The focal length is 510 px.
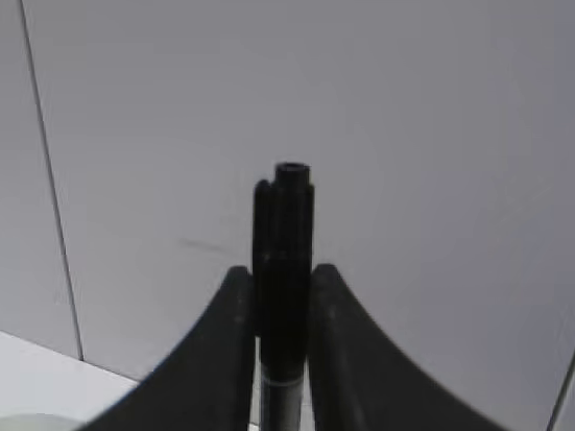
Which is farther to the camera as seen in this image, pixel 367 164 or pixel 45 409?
pixel 45 409

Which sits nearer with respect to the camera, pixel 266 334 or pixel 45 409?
pixel 266 334

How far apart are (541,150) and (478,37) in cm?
6.8

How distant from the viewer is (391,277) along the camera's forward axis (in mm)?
336

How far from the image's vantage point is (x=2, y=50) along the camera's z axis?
371mm

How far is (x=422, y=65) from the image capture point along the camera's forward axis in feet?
0.890

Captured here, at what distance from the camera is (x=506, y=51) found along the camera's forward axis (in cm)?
25.4

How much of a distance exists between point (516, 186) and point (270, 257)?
0.703ft

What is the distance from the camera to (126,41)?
0.331 metres

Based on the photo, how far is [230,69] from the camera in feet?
1.028

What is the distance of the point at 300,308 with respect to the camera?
0.383 ft

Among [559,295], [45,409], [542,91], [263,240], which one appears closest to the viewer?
[263,240]

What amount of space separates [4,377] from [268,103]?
364 millimetres

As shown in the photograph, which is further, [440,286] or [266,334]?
[440,286]

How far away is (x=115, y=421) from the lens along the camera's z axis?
0.214 feet

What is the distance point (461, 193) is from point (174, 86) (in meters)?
0.192

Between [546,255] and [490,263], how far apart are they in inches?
1.18

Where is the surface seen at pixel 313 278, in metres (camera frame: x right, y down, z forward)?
(0.006, 0.014, 0.111)

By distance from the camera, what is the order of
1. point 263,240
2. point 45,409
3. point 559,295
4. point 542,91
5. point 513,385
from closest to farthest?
point 263,240 → point 542,91 → point 559,295 → point 513,385 → point 45,409

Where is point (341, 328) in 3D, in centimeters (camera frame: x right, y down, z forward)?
(1.0, 2.0, 9.1)

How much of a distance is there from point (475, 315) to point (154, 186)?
0.780ft

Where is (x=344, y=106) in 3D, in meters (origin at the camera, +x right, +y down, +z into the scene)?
(0.033, -0.063, 0.297)

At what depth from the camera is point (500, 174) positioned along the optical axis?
282mm
